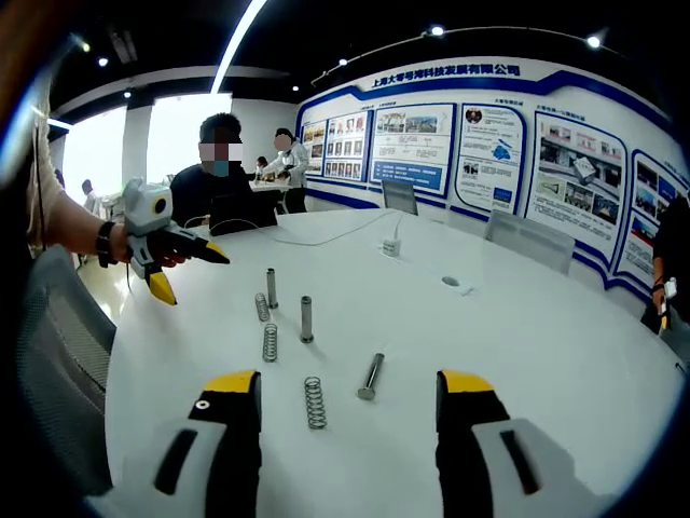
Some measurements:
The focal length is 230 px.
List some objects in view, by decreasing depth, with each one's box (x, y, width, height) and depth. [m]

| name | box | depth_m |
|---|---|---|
| gray mesh chair | [382, 180, 36, 36] | 2.025 |
| black laptop | [209, 191, 71, 44] | 0.604 |
| white power adapter | [382, 216, 20, 41] | 0.529 |
| metal pin | [266, 268, 12, 41] | 0.309 |
| metal spring | [256, 294, 14, 28] | 0.303 |
| metal pin | [301, 296, 13, 47] | 0.254 |
| metal spring | [263, 323, 15, 40] | 0.248 |
| metal pin | [357, 353, 28, 47] | 0.186 |
| metal spring | [304, 377, 23, 53] | 0.173 |

